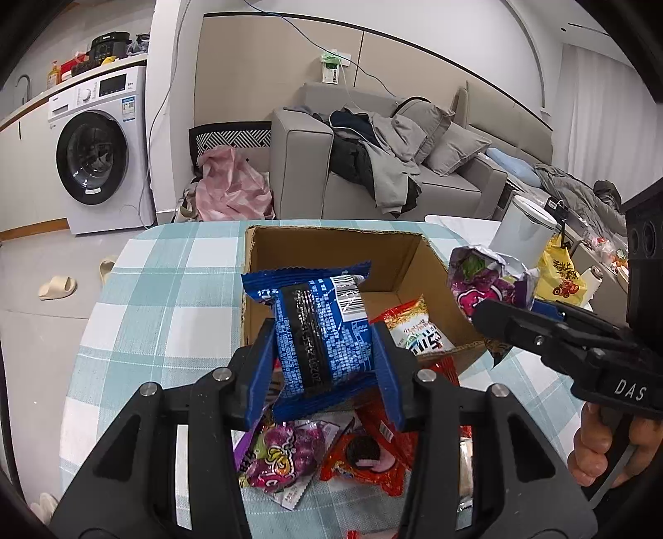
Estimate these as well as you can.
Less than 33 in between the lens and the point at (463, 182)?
no
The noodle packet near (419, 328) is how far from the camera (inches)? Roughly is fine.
11 in
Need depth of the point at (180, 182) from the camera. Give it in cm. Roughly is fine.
144 cm
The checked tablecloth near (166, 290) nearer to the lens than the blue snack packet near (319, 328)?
no
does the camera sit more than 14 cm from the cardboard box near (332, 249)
yes
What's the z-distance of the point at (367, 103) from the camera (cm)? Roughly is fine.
164 cm
